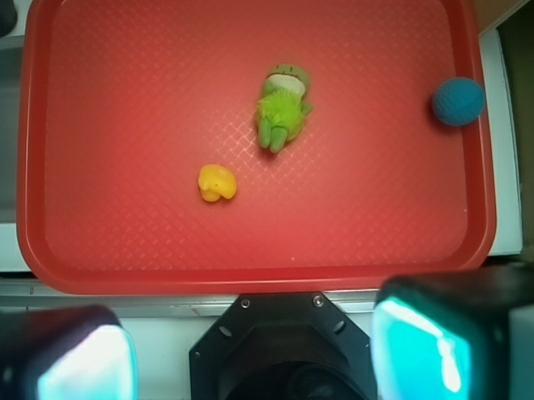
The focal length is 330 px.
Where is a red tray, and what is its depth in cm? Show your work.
Position in the image: (52, 254)
Edge pixels: (19, 129), (487, 129)
Apparent size = 487 − 19 = 468 px
Physical size ≈ 40.5 cm
Distance = focal length × physical size / apparent size = 330 × 40.5 / 468 = 28.6 cm
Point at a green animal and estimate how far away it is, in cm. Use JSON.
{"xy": [282, 108], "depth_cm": 25.5}
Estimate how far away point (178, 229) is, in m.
0.28
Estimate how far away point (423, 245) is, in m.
0.29
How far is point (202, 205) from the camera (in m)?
0.28
